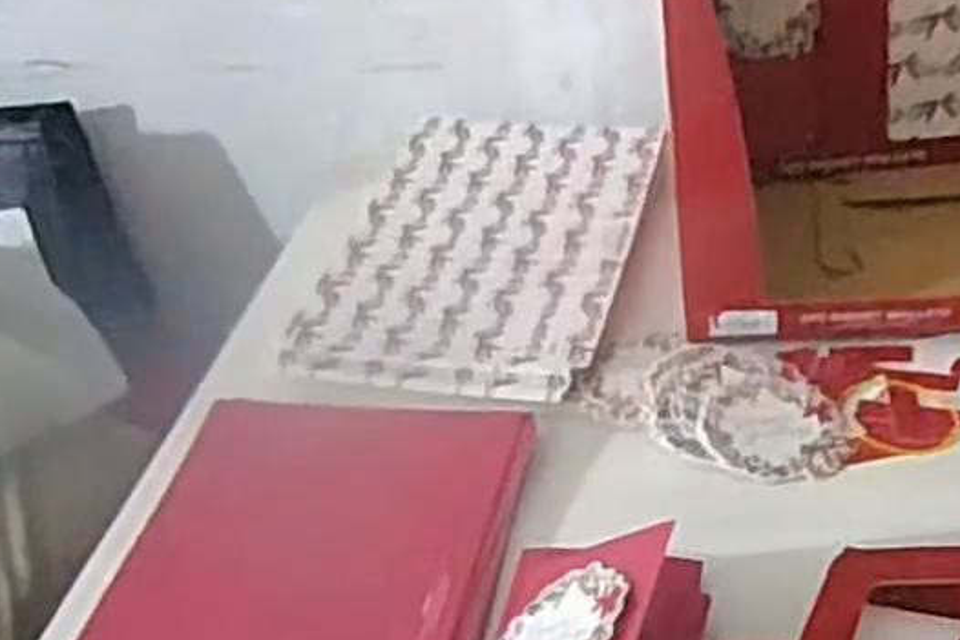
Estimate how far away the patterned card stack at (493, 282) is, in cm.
77.2
